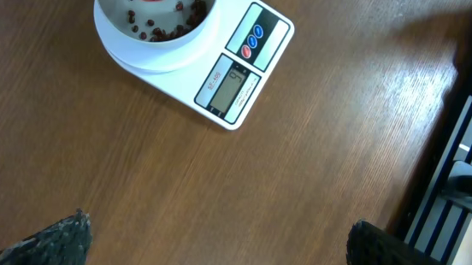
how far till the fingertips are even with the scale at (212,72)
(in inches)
10.0 in
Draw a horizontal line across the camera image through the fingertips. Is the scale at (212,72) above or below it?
above
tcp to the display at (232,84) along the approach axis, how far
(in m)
0.250 m
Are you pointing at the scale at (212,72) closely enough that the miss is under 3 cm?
yep
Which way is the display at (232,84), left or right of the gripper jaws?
right
